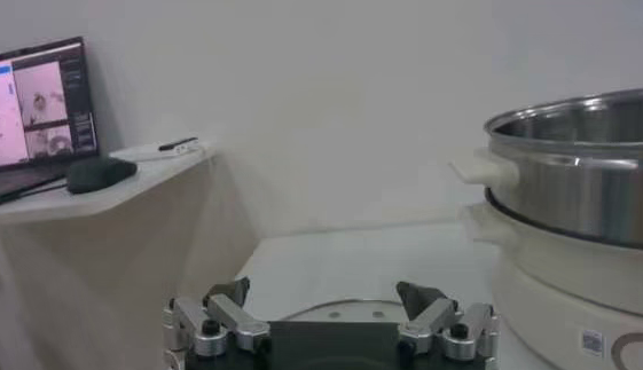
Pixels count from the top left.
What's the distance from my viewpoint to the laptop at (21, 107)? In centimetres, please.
81.1 cm
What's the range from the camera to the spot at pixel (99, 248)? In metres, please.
0.884 m
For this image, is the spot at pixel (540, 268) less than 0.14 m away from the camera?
no
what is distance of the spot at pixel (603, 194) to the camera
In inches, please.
10.4 in
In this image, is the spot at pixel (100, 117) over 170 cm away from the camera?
no
